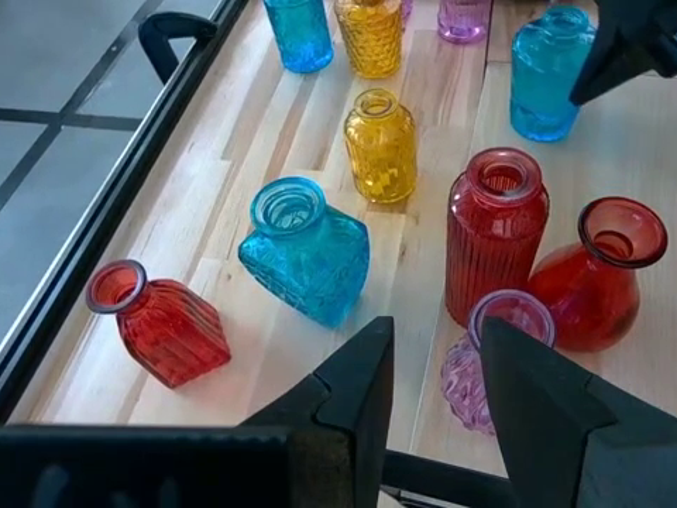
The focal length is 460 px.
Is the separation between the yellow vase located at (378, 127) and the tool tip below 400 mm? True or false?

True.

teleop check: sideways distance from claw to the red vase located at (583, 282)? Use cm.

Right 9.1 cm.

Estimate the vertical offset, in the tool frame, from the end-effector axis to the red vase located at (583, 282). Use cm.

Down 4.5 cm.

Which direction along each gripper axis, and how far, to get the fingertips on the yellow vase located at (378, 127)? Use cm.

Left 3.0 cm, up 2.8 cm, forward 28.2 cm.

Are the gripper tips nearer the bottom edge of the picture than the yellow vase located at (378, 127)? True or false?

True.

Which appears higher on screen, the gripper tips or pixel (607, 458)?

The gripper tips.

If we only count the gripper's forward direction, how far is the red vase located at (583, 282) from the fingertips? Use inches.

5.4 in.

